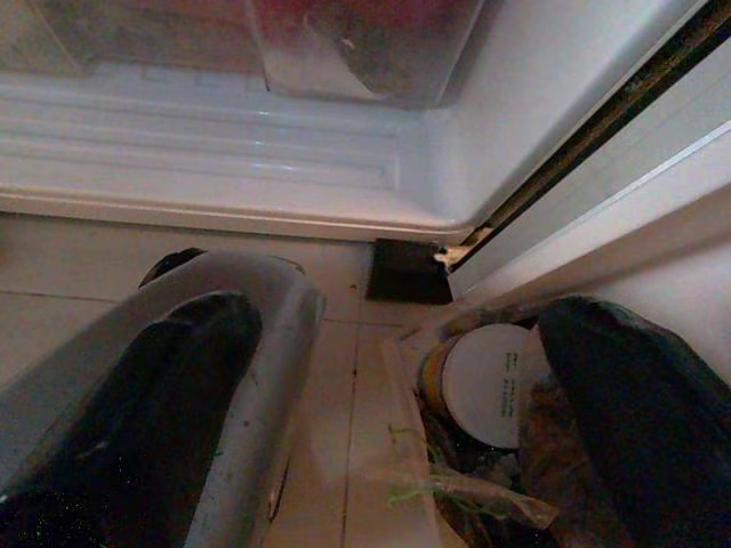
(1) Given the spot at (205,46) and the spot at (335,363), return the one closer to the camera.
Solution: Of the spot at (205,46) and the spot at (335,363), the lower depth value goes to the spot at (205,46).
(2) Estimate the distance that separates the spot at (205,46) and the spot at (193,39).
Solution: The straight-line distance between the spot at (205,46) and the spot at (193,39) is 1.0cm.
(3) depth from camera for the spot at (193,39)
Solution: Relative to the camera, the spot at (193,39) sits at a depth of 39.3cm.
(4) What is the distance between the camera and the spot at (192,518)?
Solution: The spot at (192,518) sits 7.2cm from the camera.
(5) Say the depth of the spot at (96,175).
Solution: From the viewpoint of this photo, the spot at (96,175) is 43.7cm away.
(6) Find the depth of the spot at (404,211).
Solution: The camera sees the spot at (404,211) at a depth of 43.8cm.
